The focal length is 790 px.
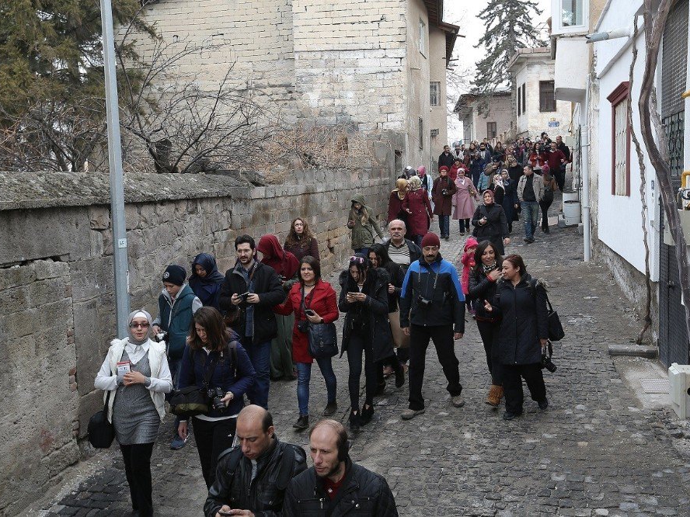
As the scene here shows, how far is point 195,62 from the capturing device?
2679cm

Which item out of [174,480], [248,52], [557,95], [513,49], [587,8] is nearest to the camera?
[174,480]

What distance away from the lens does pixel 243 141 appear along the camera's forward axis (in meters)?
11.9

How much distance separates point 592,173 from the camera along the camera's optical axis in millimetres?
17177

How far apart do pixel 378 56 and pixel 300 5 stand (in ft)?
9.34

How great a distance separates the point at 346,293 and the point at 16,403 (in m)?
2.96

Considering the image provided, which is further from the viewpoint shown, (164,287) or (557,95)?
(557,95)

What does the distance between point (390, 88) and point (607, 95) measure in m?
11.6

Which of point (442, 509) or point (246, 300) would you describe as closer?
point (442, 509)

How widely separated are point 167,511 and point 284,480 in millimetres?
2398

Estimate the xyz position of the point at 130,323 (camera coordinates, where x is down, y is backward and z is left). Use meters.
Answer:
(0.47, -5.77, 1.56)

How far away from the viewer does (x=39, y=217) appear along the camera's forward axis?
624cm

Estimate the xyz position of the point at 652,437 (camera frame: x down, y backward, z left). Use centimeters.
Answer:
(153, -670, -262)

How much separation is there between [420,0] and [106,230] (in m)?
23.6

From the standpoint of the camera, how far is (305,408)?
24.5 feet

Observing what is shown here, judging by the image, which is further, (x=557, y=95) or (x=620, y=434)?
(x=557, y=95)

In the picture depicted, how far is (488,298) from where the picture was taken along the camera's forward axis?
777 cm

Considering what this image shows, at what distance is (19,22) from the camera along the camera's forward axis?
1887 centimetres

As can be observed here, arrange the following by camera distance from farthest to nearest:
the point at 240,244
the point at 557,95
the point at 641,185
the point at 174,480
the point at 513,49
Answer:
the point at 513,49 → the point at 557,95 → the point at 641,185 → the point at 240,244 → the point at 174,480

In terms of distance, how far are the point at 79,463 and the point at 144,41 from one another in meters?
22.3

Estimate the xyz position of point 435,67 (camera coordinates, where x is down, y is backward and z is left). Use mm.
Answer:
(-8795, -36310, -4174)

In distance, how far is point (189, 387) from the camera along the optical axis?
219 inches

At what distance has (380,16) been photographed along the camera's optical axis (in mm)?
23892
